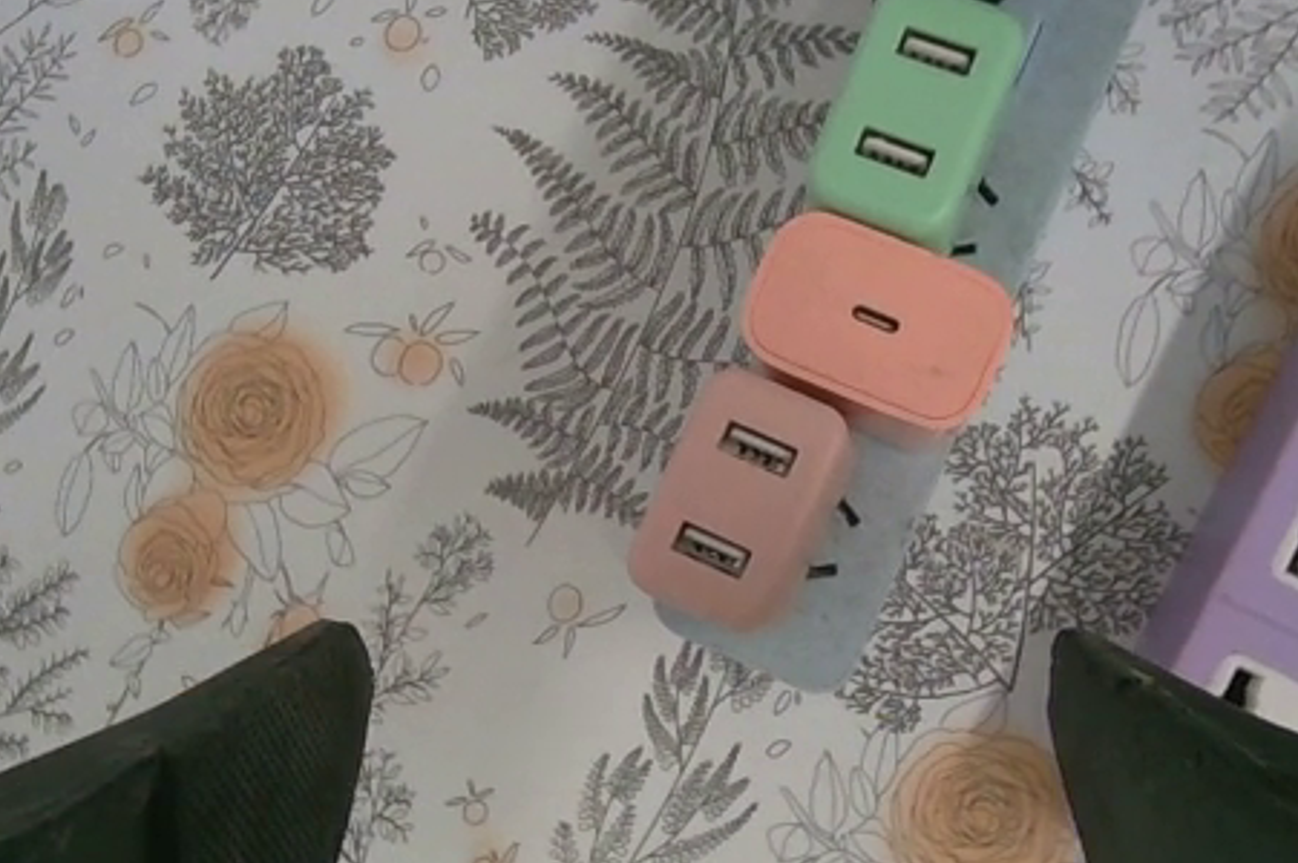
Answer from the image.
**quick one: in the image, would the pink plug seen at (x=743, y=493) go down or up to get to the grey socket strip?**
down

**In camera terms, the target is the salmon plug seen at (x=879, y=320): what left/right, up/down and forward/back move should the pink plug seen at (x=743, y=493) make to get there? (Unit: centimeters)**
2.3 cm to the right, 2.9 cm up, 0.5 cm forward

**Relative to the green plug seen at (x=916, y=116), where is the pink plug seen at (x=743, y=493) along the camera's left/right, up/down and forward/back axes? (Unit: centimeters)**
2.8 cm to the left, 6.1 cm down, 0.0 cm forward

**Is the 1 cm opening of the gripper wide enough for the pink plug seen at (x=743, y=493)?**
no

